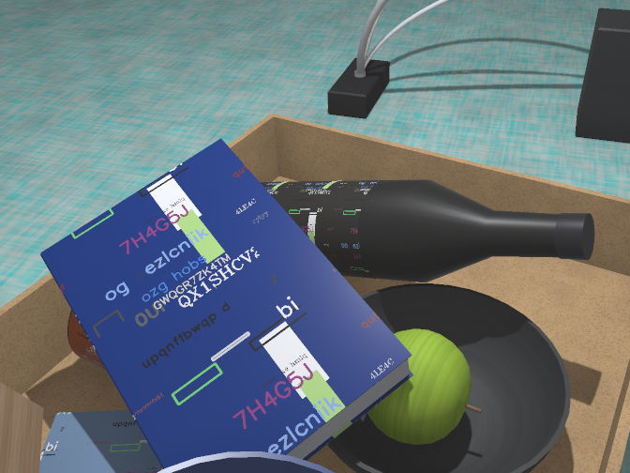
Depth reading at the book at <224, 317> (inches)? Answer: 15.4in.
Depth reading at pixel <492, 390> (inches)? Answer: 18.2in.
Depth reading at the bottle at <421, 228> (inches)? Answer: 17.6in.
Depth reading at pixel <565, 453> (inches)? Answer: 16.8in.
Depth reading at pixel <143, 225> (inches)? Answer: 17.1in.
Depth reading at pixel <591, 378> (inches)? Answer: 18.8in.
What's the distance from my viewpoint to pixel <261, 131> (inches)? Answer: 26.4in.
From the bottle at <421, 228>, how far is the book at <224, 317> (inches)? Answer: 5.8in.
